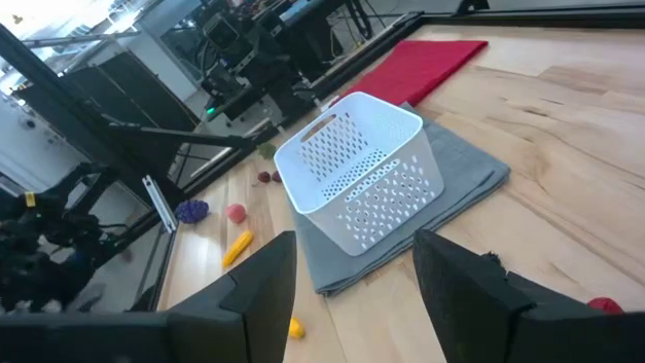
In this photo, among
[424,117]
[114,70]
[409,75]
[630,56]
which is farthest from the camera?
[114,70]

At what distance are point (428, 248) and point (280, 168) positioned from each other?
0.346 metres

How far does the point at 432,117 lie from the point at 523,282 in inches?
17.17

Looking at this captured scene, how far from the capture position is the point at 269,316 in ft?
0.232

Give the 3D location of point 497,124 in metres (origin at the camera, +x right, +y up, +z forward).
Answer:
(0.203, 0.066, 0.385)

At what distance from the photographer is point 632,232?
0.746 feet

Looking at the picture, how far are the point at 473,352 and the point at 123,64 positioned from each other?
4.654 meters

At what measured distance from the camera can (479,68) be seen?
1.629ft

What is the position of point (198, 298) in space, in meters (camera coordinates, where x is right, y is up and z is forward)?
(-0.024, -0.022, 0.063)

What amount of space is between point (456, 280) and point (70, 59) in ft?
16.263

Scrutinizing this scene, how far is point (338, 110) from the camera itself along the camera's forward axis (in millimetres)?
472

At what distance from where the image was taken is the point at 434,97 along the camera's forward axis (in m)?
0.514

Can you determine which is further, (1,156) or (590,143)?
(1,156)

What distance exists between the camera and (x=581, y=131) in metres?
0.312

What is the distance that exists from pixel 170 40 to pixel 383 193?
4.555 metres

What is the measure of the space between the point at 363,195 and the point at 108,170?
0.844m

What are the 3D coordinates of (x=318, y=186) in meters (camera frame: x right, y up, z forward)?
(-0.006, -0.008, 0.497)

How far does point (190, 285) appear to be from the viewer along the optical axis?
0.516 metres

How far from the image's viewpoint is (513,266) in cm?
25.7

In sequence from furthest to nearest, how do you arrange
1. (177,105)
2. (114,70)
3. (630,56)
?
(177,105) → (114,70) → (630,56)

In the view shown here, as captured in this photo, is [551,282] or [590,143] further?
[590,143]

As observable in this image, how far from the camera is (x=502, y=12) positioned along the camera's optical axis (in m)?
0.560

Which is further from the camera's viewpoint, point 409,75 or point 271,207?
point 409,75
